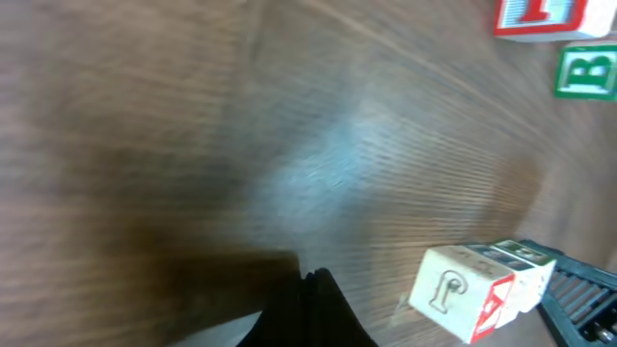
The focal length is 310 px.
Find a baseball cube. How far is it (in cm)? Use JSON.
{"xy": [464, 280], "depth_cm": 13.1}
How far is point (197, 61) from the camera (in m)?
0.065
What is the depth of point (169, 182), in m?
0.068
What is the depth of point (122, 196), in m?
0.063
